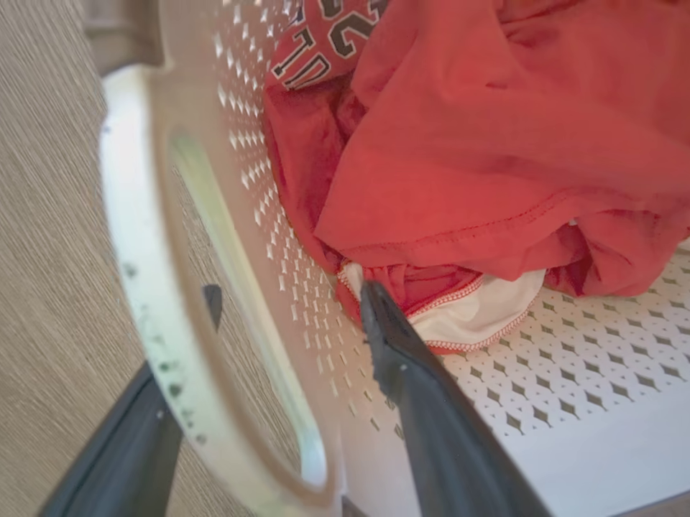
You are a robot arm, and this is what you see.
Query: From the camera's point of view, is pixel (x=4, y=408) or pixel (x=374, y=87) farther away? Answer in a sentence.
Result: The farther one is pixel (x=4, y=408).
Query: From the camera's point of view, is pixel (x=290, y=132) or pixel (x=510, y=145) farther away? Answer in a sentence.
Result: The farther one is pixel (x=290, y=132).
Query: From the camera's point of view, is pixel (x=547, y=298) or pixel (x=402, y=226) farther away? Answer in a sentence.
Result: The farther one is pixel (x=547, y=298).
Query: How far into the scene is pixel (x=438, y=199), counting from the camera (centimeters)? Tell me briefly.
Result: 13.8 centimetres.
